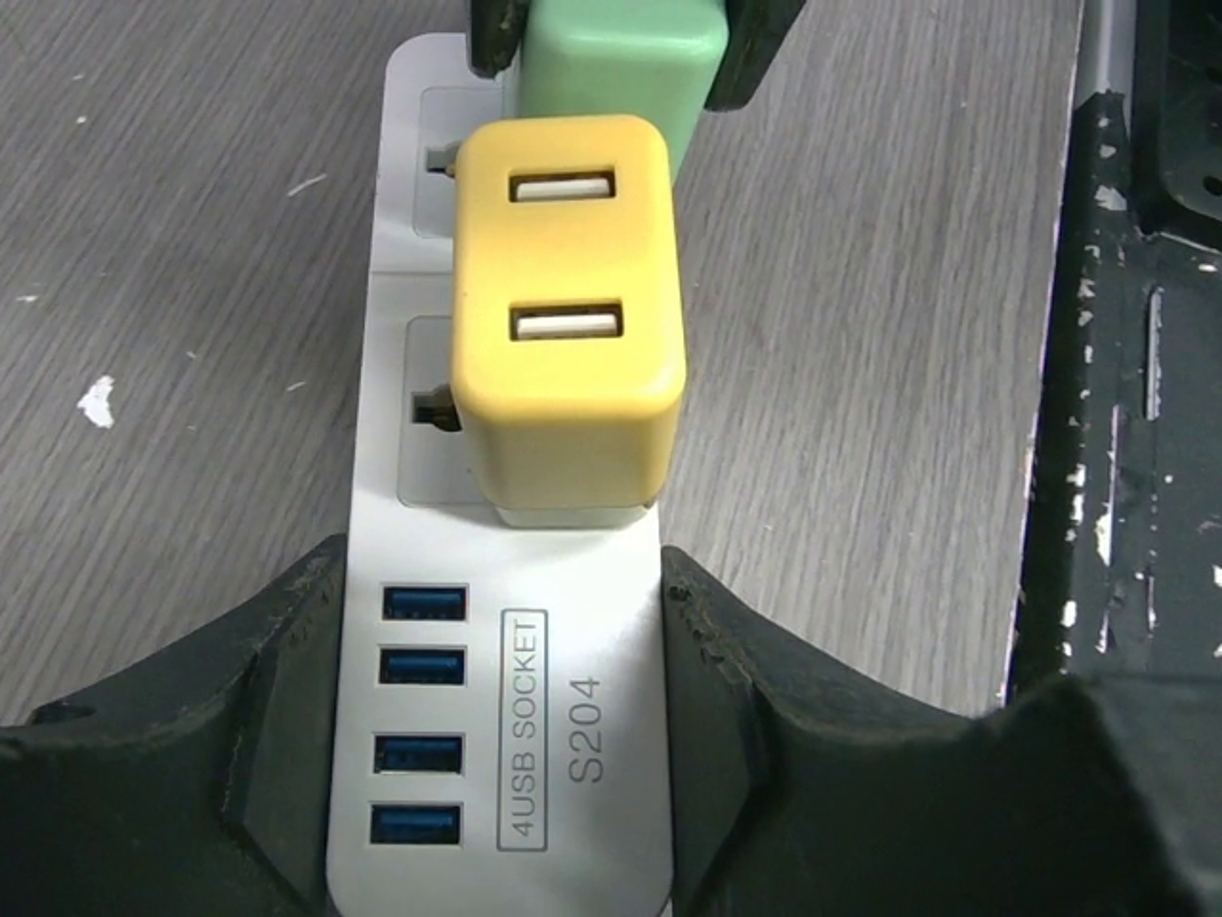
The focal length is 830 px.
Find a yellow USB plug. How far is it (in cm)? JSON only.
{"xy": [566, 287], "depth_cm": 9.1}
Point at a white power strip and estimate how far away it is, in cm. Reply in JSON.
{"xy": [499, 807], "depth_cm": 11.5}
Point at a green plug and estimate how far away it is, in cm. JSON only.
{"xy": [617, 56], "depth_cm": 10.0}
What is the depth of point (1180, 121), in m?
0.22
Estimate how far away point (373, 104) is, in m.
0.19
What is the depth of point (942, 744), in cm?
4.5
